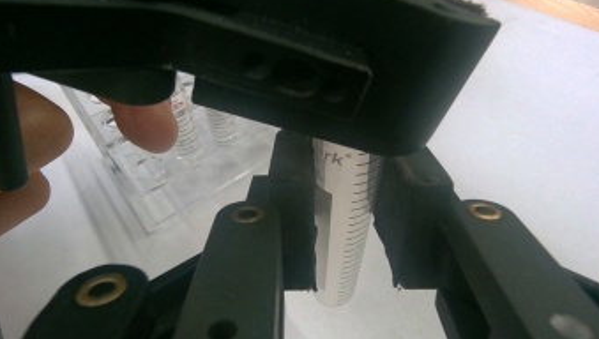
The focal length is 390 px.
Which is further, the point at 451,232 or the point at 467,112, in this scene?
the point at 467,112

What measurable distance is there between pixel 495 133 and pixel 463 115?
0.026m

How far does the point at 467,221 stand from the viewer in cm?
7.8

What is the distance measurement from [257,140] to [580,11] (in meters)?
0.417

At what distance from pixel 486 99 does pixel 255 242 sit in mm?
274

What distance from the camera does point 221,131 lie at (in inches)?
8.78

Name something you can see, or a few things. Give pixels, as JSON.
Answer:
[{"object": "clear graduated tube", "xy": [343, 219]}]

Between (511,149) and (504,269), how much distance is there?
8.62 inches

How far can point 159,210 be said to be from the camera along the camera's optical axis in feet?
0.732

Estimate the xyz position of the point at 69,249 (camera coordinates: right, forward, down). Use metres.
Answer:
(-0.127, 0.219, 0.045)

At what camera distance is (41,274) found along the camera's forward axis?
0.210 m

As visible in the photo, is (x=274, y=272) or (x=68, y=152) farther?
(x=68, y=152)

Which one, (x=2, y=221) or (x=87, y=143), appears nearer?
(x=2, y=221)

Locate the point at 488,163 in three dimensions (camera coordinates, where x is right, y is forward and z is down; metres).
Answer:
(0.123, 0.245, -0.004)

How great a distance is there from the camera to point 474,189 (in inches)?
9.08

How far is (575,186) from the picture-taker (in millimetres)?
228

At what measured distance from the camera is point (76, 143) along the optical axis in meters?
0.279

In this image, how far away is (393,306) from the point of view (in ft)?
0.612
